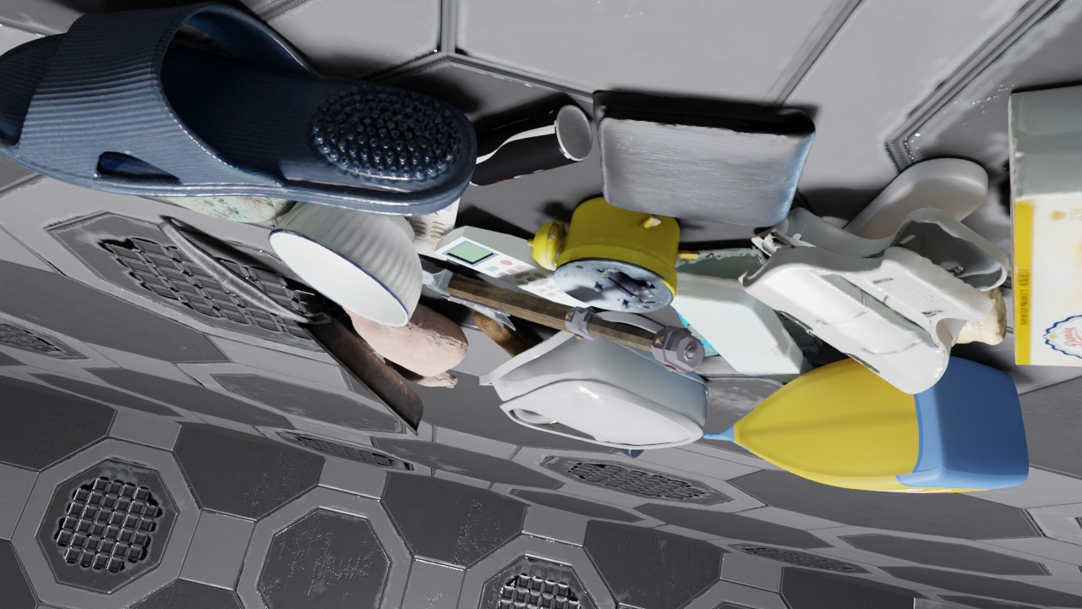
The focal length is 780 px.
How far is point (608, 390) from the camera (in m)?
0.725
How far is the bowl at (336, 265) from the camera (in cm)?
58.1
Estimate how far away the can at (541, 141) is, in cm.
44.5
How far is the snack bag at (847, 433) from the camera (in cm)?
65.4
